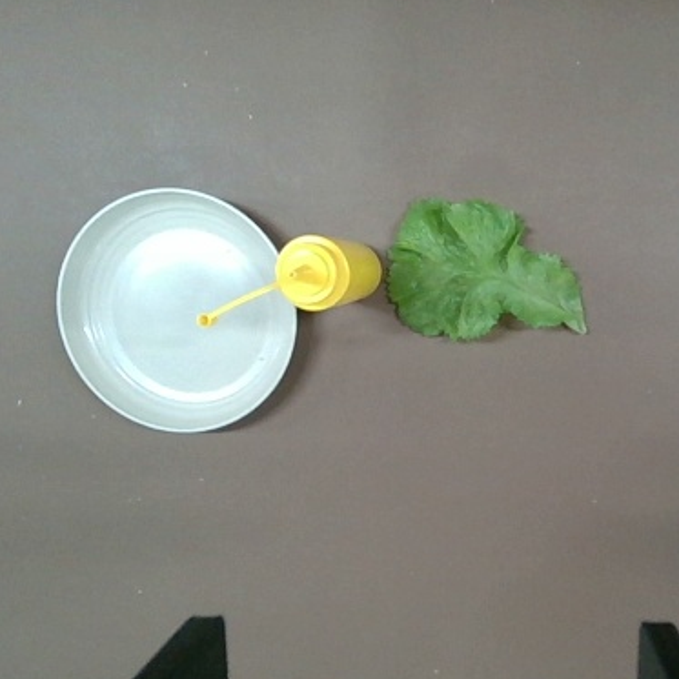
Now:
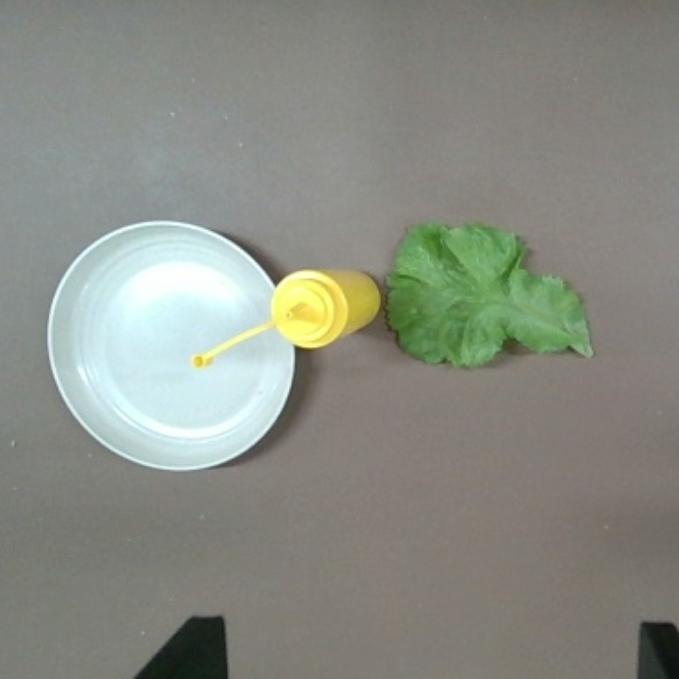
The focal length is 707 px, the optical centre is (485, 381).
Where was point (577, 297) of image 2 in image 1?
[573, 275]
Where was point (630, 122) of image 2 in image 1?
[630, 107]
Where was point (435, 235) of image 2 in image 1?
[437, 210]
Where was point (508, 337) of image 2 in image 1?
[505, 311]
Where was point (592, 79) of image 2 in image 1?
[594, 63]
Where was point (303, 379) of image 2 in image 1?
[304, 347]
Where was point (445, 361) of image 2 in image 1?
[442, 334]
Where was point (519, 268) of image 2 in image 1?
[517, 245]
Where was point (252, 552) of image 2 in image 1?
[249, 516]
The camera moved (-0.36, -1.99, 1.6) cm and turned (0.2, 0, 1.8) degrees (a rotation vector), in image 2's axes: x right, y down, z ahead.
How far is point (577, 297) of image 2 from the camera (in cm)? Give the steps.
Match in image 1: (573, 275)
Lens distortion: small
With the camera's turn undone = (573, 275) rotated by (-0.2, 0, -1.8) degrees = (570, 275)
Shift in y = 275 - 297 = -22 px
Pixels from centre = 275 - 381 = -106 px
Depth = (focal length * move down - pixels from centre * move ahead) / shift = (707 * (-1.99) - (-106) * 1.6) / (-22) = (-1406.93 - (-169.6)) / (-22) = -1237.33 / (-22) = 56.2 cm
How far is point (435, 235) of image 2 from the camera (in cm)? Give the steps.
Match in image 1: (437, 210)
Lens distortion: small
With the camera's turn undone = (437, 210) rotated by (-0.2, 0, -1.8) degrees = (432, 214)
Shift in y = 214 - 235 = -21 px
Pixels from centre = 214 - 381 = -167 px
Depth = (focal length * move down - pixels from centre * move ahead) / shift = (707 * (-1.99) - (-167) * 1.6) / (-21) = (-1406.93 - (-267.2)) / (-21) = -1139.73 / (-21) = 54.3 cm
